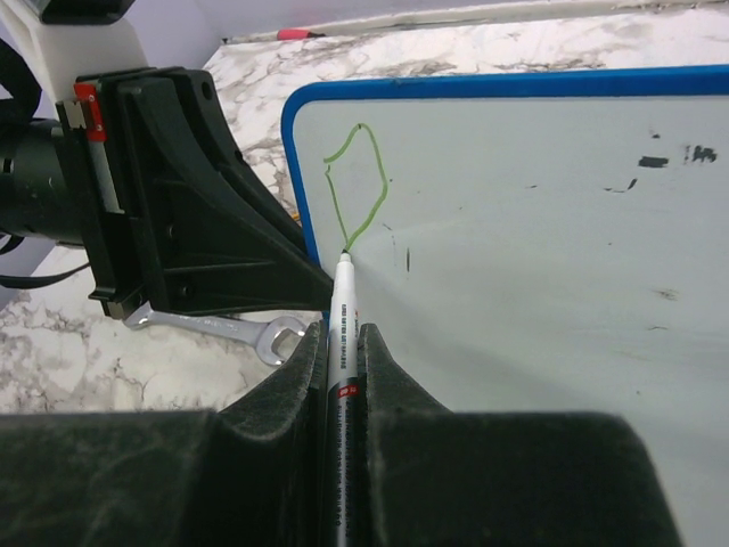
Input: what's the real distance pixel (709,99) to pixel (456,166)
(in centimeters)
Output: 6.5 cm
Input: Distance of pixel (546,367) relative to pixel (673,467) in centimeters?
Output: 5.7 cm
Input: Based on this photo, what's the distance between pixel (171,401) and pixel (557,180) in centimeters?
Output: 35.6 cm
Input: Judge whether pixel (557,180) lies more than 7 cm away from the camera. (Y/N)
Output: Y
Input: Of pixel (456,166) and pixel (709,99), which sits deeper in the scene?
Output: pixel (456,166)
